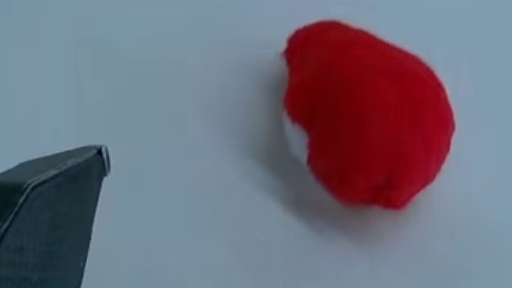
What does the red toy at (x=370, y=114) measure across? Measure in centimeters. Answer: roughly 5.1 cm
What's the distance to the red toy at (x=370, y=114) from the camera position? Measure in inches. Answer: roughly 6.7 in
